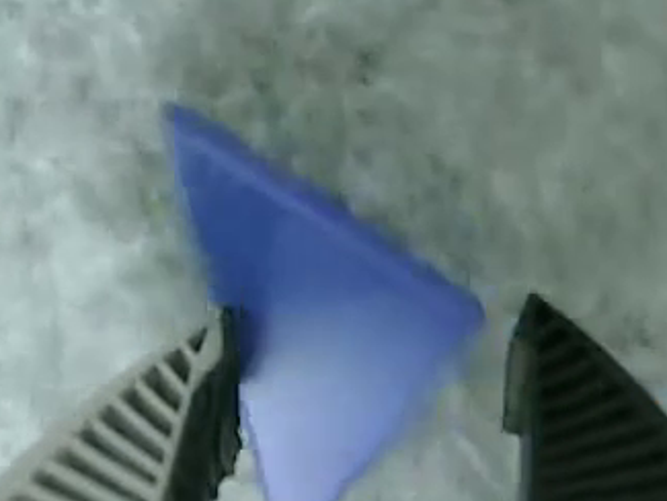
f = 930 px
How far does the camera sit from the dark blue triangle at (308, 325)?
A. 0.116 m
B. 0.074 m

A. 0.116 m

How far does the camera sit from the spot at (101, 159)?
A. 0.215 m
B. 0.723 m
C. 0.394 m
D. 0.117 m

D. 0.117 m

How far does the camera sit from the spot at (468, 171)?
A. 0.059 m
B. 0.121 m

B. 0.121 m

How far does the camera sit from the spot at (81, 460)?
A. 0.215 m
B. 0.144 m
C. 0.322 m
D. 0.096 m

D. 0.096 m

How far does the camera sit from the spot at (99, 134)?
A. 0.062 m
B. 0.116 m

B. 0.116 m

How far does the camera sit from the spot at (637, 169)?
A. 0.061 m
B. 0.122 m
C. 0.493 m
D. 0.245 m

B. 0.122 m

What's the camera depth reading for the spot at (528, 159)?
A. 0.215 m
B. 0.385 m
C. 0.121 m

C. 0.121 m

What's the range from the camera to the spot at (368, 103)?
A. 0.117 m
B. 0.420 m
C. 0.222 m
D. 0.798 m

A. 0.117 m

